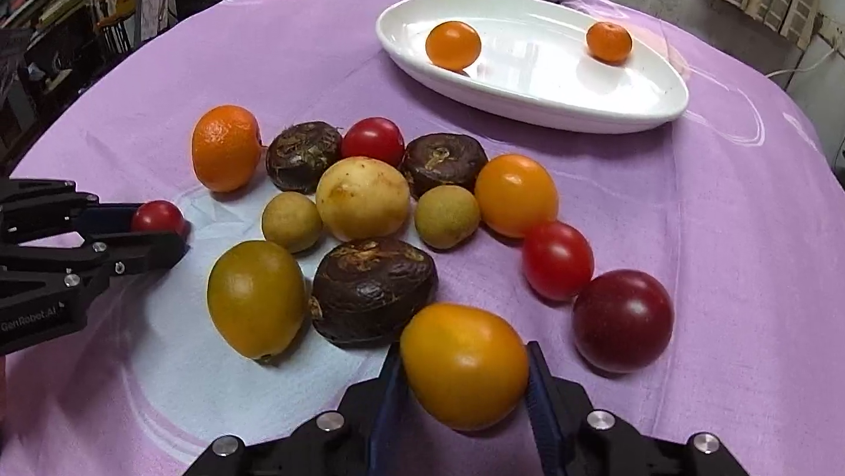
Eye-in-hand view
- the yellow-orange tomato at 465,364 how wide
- 4.1 centimeters.
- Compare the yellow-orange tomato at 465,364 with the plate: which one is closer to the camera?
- The yellow-orange tomato.
